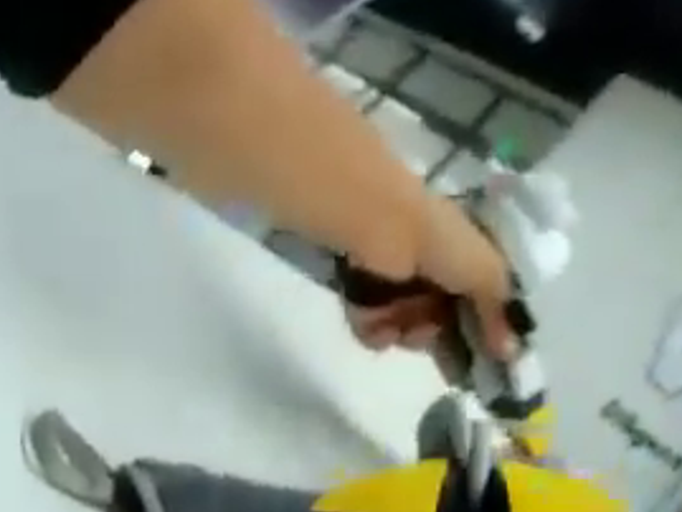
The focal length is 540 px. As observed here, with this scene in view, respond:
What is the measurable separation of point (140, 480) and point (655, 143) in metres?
3.192

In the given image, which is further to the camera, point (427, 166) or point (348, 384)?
point (427, 166)

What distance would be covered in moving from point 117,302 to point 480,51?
440.2 centimetres

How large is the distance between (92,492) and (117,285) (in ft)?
0.547

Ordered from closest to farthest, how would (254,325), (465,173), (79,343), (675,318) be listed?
(79,343)
(254,325)
(675,318)
(465,173)

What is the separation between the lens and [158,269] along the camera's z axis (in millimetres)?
370

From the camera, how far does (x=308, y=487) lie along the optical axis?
257 mm

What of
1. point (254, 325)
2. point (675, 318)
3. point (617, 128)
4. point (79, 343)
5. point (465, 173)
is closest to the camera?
point (79, 343)

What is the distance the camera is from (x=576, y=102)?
11.611 ft

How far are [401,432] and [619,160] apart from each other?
2812mm

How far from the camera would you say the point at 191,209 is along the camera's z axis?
602mm

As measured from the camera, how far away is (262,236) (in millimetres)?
2270

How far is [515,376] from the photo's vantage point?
12.08 inches

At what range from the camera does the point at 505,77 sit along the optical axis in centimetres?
392.6

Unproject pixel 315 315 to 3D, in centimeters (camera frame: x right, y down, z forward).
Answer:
(-3.1, 7.0, 63.0)

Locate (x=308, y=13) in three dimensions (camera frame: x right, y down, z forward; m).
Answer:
(-0.047, -0.271, 0.569)

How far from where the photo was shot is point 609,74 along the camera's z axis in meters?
3.168

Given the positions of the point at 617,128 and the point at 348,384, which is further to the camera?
the point at 617,128

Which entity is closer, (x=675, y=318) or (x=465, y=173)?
(x=675, y=318)

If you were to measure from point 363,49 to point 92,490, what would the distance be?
525.1 centimetres

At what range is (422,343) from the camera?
33.9 centimetres

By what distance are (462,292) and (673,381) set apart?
255.0 centimetres

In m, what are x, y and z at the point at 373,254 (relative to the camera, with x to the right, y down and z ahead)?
(0.017, -0.001, 0.282)
